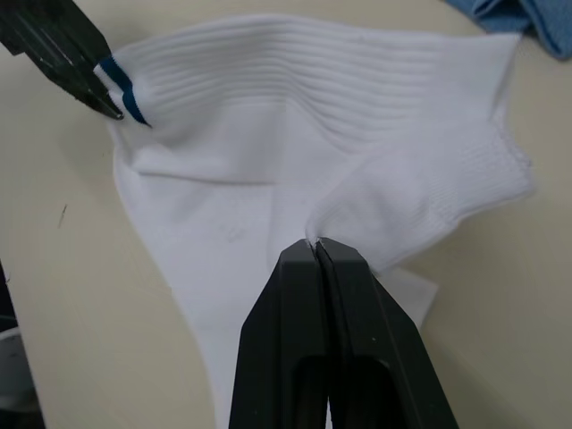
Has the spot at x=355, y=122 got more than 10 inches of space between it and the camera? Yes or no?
no
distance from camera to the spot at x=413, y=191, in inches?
3.9
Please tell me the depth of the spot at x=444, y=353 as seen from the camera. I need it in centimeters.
13.0
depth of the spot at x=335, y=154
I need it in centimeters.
14.4
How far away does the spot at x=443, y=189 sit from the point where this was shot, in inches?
3.7
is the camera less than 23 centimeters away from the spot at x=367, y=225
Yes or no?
yes
